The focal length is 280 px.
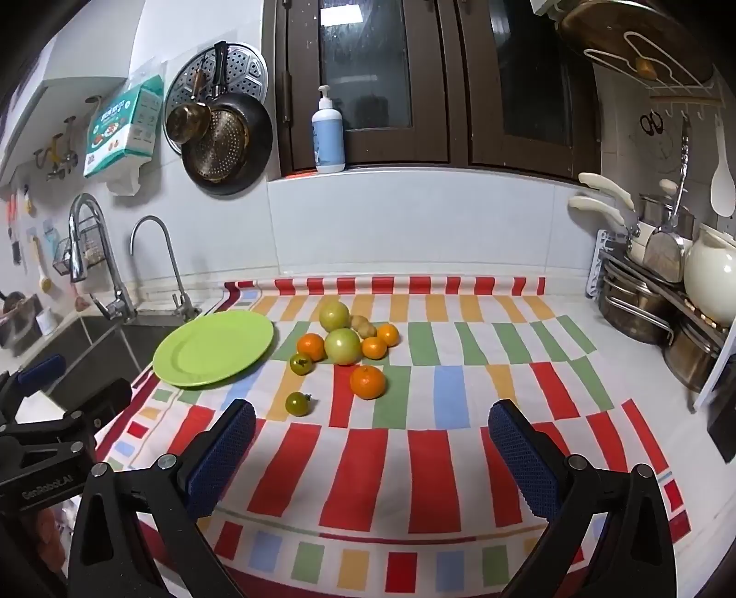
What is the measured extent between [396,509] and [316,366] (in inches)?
8.98

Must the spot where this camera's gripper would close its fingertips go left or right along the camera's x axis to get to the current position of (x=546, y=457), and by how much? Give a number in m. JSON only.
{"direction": "right", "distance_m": 0.050}

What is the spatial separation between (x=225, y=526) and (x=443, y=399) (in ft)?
0.90

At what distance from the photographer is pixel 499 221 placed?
502 mm

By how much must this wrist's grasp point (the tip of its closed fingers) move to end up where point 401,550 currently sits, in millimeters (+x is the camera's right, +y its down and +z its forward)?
(22, 149, 39)

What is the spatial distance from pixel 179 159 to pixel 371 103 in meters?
0.45

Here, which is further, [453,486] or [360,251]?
[360,251]

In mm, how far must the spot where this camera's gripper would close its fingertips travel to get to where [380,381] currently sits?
195

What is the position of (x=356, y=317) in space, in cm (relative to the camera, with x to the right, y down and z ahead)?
(-2.5, 0.1, 45.4)

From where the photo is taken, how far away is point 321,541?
0.579ft

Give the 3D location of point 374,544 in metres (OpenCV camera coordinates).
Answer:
(0.002, 0.183, 0.174)

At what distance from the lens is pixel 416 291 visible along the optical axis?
1.857ft

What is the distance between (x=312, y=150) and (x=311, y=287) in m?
0.30

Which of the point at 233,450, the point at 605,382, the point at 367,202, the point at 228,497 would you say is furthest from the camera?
the point at 367,202

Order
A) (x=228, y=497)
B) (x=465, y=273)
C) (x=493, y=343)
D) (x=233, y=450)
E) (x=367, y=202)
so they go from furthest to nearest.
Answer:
(x=465, y=273) → (x=367, y=202) → (x=493, y=343) → (x=228, y=497) → (x=233, y=450)

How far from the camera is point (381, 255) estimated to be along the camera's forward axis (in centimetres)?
56.2

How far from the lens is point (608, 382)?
28.9cm

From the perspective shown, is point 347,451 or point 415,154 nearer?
point 347,451

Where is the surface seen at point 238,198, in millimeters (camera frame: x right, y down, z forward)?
(-285, -252, 518)

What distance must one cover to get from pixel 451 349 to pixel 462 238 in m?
0.24

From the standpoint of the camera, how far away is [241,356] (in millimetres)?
396

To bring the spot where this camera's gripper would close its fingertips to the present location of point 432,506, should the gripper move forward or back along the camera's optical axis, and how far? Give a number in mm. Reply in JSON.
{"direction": "forward", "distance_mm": 72}

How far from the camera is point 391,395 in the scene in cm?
32.9

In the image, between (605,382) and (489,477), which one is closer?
(489,477)

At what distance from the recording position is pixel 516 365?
0.36 metres

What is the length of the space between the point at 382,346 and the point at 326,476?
0.20 metres

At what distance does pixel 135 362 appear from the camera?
0.43m
